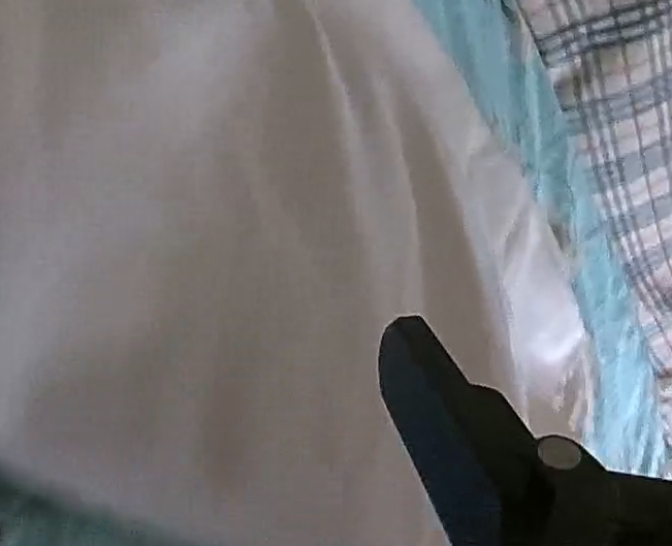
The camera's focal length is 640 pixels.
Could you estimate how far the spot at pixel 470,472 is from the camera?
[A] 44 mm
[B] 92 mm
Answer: [B] 92 mm
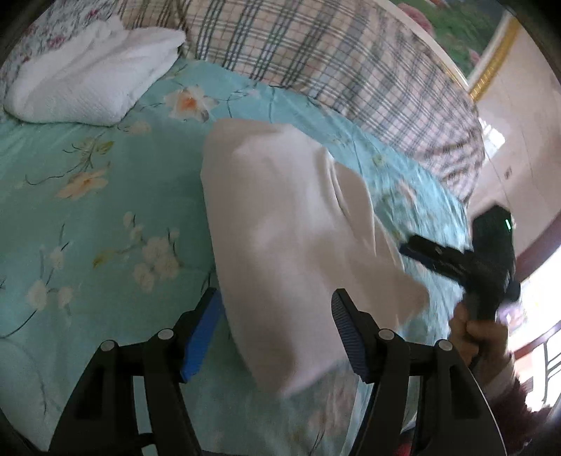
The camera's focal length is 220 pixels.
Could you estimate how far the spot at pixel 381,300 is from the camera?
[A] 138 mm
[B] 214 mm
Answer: [B] 214 mm
